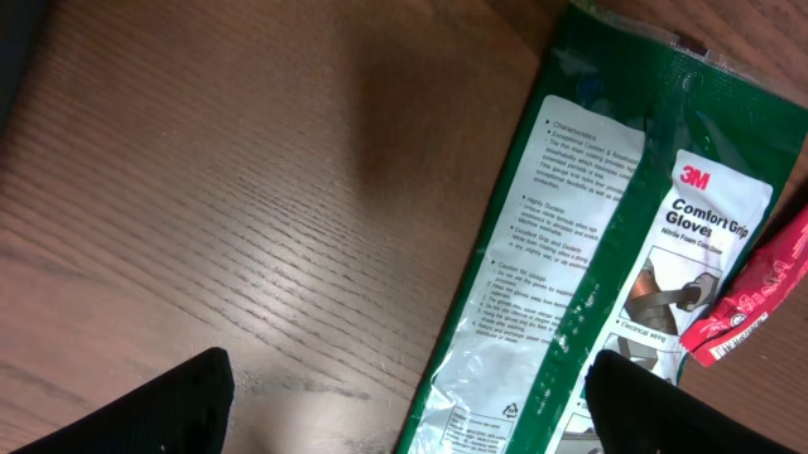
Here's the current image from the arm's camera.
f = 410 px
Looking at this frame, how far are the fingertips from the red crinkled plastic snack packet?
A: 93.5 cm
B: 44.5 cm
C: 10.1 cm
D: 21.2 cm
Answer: D
